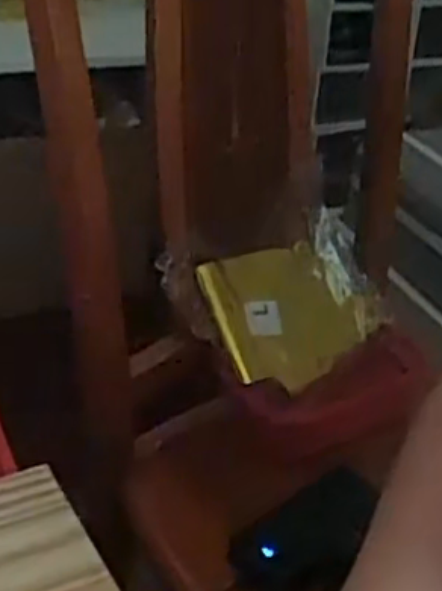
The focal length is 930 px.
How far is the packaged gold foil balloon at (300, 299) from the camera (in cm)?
100.0
